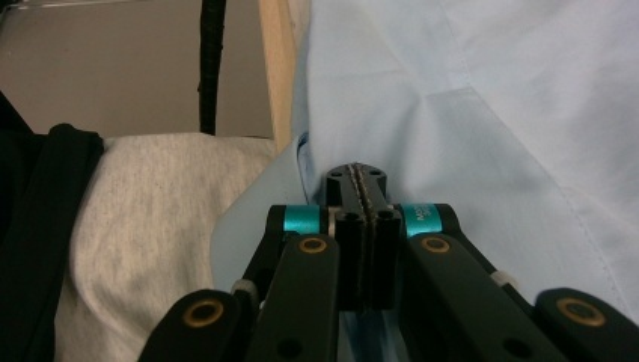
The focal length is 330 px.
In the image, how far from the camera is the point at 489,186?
0.12m

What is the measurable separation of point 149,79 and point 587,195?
1.06 m

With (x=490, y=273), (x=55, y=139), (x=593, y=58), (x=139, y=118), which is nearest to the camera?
(x=490, y=273)

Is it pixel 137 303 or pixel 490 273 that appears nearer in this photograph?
pixel 490 273

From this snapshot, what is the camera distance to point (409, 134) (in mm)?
130

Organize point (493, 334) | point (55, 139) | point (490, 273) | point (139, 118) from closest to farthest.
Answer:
point (493, 334), point (490, 273), point (55, 139), point (139, 118)

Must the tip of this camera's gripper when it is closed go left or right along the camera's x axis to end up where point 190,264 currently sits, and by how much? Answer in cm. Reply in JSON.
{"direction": "left", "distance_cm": 7.7}

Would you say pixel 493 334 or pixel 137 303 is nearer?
pixel 493 334

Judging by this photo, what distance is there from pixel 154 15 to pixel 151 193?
1.11m

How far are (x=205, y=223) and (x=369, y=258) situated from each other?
0.12m

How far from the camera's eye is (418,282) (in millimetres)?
66

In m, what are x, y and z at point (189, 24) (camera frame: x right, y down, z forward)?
(-0.415, -0.494, 1.034)

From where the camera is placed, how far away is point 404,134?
0.13 meters

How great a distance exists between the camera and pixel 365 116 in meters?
0.14

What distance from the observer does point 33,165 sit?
0.18m

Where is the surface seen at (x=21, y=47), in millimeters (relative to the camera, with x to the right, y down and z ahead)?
(-918, -409, 1005)

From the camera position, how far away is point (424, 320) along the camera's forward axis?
66mm

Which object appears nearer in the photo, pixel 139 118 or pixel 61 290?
pixel 61 290

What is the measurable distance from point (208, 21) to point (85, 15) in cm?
108.9

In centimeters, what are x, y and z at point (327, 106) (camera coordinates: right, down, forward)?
(0.3, -3.1, 13.7)

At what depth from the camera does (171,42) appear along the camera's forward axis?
100.2 centimetres

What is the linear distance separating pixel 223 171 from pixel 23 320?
4.29 inches

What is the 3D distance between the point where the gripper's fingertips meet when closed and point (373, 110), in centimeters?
4.5

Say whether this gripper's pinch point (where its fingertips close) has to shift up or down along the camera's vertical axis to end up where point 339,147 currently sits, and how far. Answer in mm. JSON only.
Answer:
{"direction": "up", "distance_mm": 20}

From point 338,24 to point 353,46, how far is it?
0.56 inches

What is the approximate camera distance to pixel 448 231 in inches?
3.28

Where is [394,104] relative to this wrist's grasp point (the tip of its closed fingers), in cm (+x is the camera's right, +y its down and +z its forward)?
(2.2, -3.8, 2.5)
